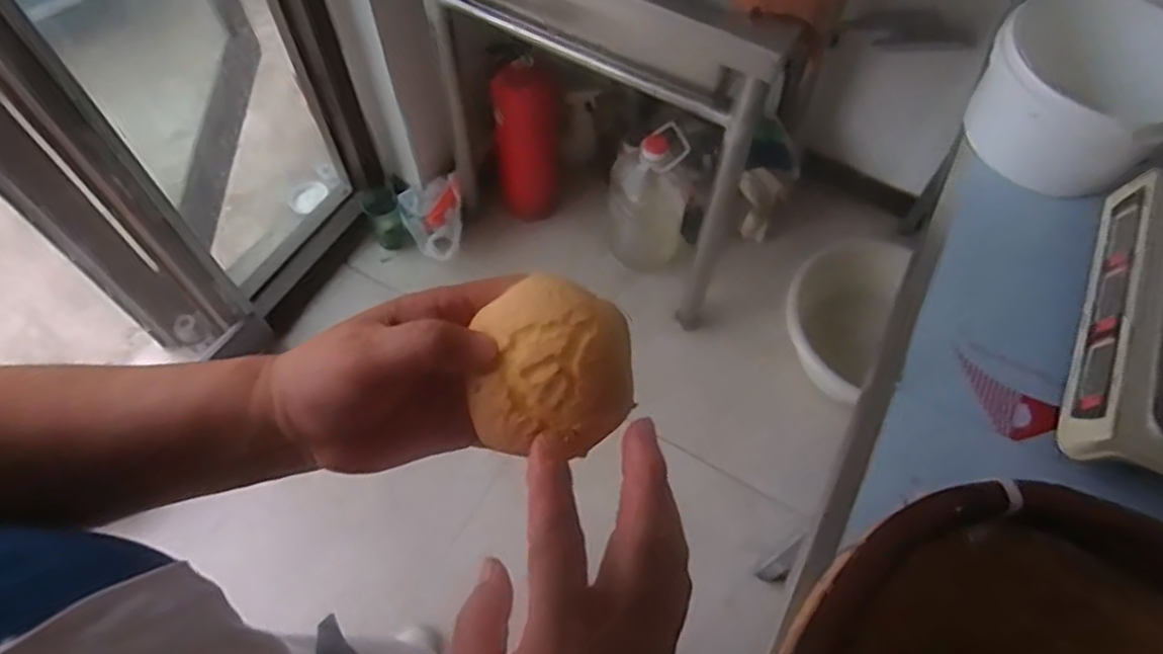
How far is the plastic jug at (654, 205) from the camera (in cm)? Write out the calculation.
Edge pixels: (656, 129), (654, 271)
Real size ≈ 30.1 cm
Size in the image = √((656 - 654)² + (271 - 129)²) = 142 px
Focal length ≈ 730 px
Distance from the camera = focal length × real size / size in the image = 730 × 30.1 / 142 = 154.7 cm
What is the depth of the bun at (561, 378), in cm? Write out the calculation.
Edge pixels: (562, 277), (563, 455)
Real size ≈ 7.4 cm
Size in the image = √((563 - 562)² + (455 - 277)²) = 178 px
Distance from the camera = focal length × real size / size in the image = 730 × 7.4 / 178 = 30.3 cm
